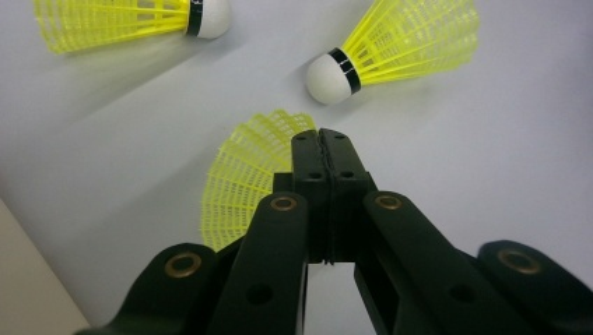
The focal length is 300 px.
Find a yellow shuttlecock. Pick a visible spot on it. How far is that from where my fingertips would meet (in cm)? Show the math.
Where the fingertips would meet: at (323, 173), depth ≈ 11.2 cm
Yellow shuttlecock: at (413, 39), depth ≈ 14.8 cm
Forward = object depth - fingertip depth = 14.8 - 11.2 = 3.6 cm
Right of the fingertips ≈ 4.7 cm
Down from the fingertips ≈ -6.5 cm
Straight-line distance = sqrt(forward^2 + right^2 + down^2) = sqrt(3.6^2 + 4.7^2 + (-6.5)^2) = 8.8 cm
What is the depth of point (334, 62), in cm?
15.6
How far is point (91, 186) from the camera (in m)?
0.145
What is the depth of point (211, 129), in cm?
16.3
